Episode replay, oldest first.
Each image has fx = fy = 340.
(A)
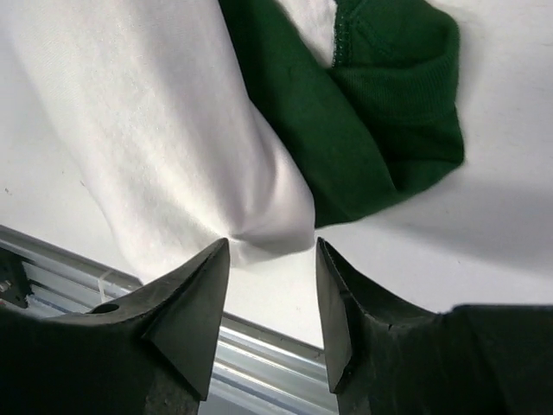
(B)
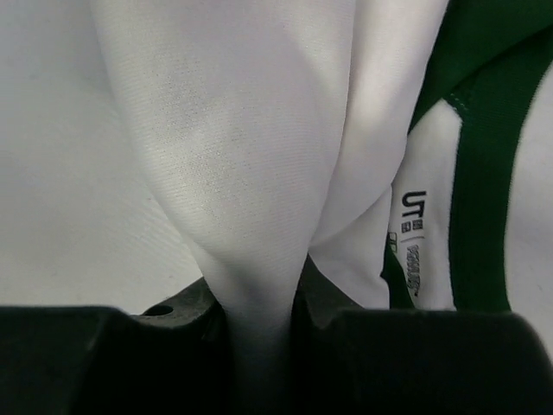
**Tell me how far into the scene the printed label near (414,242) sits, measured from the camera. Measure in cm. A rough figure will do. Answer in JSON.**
{"result_cm": 14}

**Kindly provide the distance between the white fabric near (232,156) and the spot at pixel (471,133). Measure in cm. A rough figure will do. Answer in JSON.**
{"result_cm": 10}

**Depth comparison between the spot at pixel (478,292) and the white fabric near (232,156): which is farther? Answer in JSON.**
{"result": "spot at pixel (478,292)"}

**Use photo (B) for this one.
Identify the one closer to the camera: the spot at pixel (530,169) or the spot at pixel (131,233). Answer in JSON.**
{"result": "spot at pixel (530,169)"}

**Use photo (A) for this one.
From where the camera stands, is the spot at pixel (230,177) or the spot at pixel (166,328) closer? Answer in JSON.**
{"result": "spot at pixel (166,328)"}

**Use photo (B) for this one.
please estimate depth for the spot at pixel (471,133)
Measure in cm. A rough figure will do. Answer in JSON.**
{"result_cm": 13}

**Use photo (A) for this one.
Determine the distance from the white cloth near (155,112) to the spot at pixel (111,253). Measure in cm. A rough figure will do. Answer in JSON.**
{"result_cm": 19}

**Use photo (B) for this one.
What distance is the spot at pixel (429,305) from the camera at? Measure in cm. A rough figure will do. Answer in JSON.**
{"result_cm": 14}

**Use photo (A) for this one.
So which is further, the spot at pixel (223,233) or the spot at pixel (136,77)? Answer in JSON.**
{"result": "spot at pixel (223,233)"}

